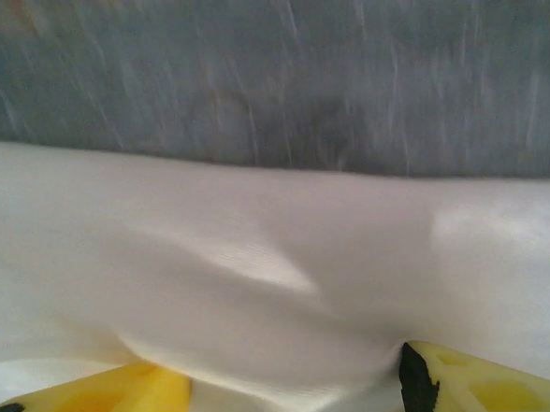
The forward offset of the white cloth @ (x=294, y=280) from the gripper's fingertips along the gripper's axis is 0.3 inches.
